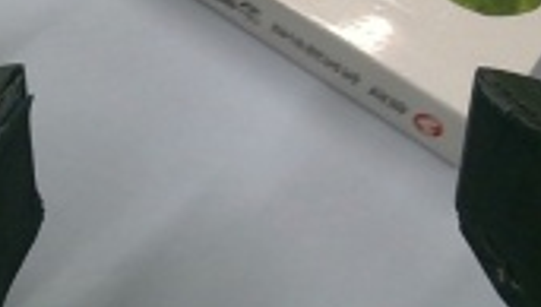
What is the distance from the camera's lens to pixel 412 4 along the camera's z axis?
151 millimetres

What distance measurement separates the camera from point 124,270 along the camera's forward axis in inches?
5.38

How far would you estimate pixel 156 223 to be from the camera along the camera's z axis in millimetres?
141

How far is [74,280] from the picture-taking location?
13.5 centimetres

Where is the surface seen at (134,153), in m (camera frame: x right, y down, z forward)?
(-0.030, 0.000, 0.147)

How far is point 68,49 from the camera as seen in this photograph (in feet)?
0.516

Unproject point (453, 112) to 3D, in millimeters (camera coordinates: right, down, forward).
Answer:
(37, -9, 144)

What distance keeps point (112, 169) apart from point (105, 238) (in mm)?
16

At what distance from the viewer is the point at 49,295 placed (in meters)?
0.133

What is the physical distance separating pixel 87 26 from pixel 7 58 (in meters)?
0.020

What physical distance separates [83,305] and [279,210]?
0.044 meters

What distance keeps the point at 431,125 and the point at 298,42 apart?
34mm

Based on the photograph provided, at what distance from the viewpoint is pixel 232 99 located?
0.509 feet

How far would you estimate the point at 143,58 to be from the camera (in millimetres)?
158

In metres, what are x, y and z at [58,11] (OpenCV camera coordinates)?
(-0.052, -0.035, 0.161)

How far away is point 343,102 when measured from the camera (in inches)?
6.20

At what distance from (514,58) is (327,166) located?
45mm

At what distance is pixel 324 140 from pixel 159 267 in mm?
45
